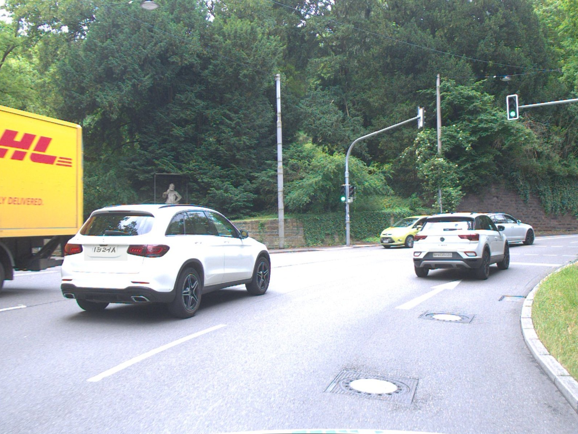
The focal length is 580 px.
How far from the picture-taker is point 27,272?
1140 cm

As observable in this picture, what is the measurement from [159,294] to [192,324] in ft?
2.12

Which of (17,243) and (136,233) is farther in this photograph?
(17,243)

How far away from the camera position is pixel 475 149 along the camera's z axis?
37.2 meters

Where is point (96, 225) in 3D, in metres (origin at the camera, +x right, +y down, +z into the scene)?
(-2.60, 0.11, 7.98)

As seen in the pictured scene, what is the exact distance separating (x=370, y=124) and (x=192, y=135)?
14.6 m

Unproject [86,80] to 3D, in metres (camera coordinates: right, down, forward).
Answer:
(-11.95, -7.70, 34.76)

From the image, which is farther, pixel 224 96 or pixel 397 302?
pixel 224 96

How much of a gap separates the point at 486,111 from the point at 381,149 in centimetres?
958

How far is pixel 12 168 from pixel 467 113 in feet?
102

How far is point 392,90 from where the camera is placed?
38937mm

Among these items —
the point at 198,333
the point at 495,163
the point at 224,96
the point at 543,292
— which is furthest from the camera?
the point at 495,163

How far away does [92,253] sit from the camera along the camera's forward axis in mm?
7858

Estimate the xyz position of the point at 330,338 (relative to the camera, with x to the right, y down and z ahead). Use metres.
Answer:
(0.52, 1.47, 7.42)

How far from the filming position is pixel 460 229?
44.7 feet

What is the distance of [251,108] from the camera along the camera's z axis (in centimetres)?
3495

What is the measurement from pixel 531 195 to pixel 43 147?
114 feet

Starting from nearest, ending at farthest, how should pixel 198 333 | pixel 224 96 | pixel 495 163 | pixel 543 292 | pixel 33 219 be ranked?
pixel 198 333 → pixel 543 292 → pixel 33 219 → pixel 224 96 → pixel 495 163

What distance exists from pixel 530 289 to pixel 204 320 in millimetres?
7164

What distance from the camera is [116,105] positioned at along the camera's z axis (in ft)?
104

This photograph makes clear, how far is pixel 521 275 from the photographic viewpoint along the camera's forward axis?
47.9 feet

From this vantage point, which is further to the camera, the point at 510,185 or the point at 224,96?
the point at 510,185

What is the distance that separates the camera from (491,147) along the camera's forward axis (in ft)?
122
